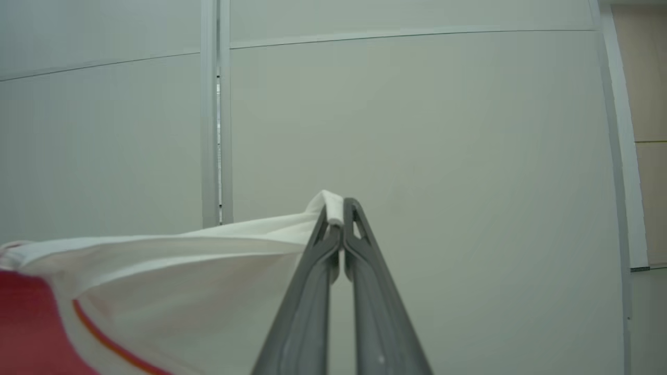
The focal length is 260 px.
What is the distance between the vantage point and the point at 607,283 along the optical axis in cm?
51.3

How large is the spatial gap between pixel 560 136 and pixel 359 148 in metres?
0.434

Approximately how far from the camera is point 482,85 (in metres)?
0.560

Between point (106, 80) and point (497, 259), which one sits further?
point (106, 80)

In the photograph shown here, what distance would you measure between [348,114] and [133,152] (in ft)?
1.776

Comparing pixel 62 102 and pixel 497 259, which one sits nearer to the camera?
pixel 497 259

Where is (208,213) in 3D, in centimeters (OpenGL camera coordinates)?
(-28.9, -6.5, -60.4)

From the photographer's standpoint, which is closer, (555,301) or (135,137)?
(555,301)

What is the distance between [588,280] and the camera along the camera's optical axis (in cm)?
51.8

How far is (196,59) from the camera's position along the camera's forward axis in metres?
0.625

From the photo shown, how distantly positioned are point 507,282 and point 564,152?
304 mm

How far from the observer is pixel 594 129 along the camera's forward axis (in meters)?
0.531

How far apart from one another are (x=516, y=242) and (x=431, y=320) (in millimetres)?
244

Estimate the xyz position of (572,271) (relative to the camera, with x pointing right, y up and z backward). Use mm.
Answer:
(509, -180, -522)

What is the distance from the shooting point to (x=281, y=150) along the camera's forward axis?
0.603 m

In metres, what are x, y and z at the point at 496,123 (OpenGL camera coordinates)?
(0.359, 0.135, -0.553)

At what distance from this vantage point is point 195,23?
0.630m

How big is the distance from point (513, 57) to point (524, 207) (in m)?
0.333

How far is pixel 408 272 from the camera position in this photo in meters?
0.557

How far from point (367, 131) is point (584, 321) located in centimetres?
61.5

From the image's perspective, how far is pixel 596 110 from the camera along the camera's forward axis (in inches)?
20.99
